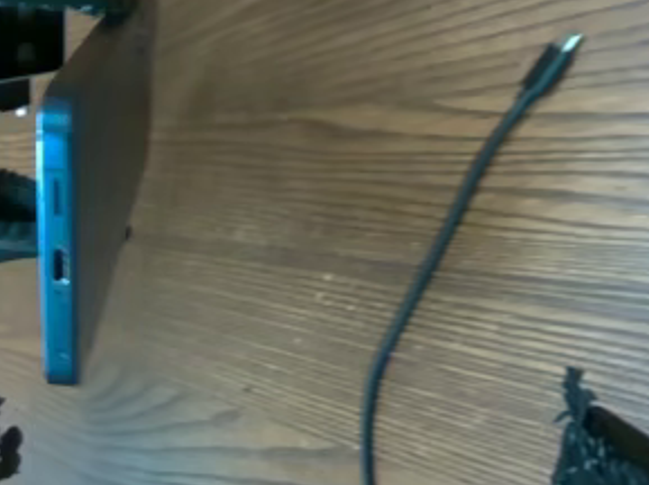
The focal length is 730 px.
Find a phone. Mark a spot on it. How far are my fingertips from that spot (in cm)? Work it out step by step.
Where the fingertips would meet: at (279, 441), depth: about 9.5 cm
Phone: at (95, 111), depth: about 16.7 cm
Forward = object depth - fingertip depth = 16.7 - 9.5 = 7.2 cm
Right of the fingertips: about -4.2 cm
Down from the fingertips: about -4.9 cm
Straight-line distance = sqrt(forward^2 + right^2 + down^2) = sqrt(7.2^2 + (-4.2)^2 + (-4.9)^2) = 9.7 cm
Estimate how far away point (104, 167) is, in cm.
18.8
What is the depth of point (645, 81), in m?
0.263
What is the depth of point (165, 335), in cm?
44.9
